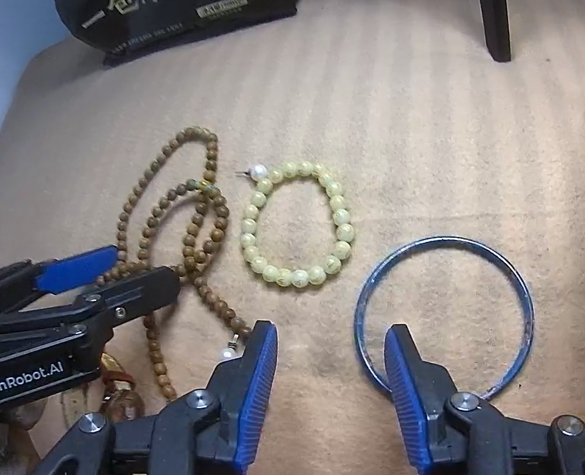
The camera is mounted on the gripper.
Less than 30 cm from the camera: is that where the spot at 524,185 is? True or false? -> true
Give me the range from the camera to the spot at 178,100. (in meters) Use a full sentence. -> The z-distance from the camera to the spot at 178,100 is 0.250 m.
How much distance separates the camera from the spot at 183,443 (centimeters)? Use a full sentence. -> From the lens, the spot at 183,443 is about 6.3 cm away.
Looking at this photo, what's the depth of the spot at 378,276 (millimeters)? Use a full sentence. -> The estimated depth of the spot at 378,276 from the camera is 147 mm.
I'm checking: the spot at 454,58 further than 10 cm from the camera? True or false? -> true
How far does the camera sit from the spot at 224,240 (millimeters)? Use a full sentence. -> In camera coordinates, the spot at 224,240 has a depth of 186 mm.
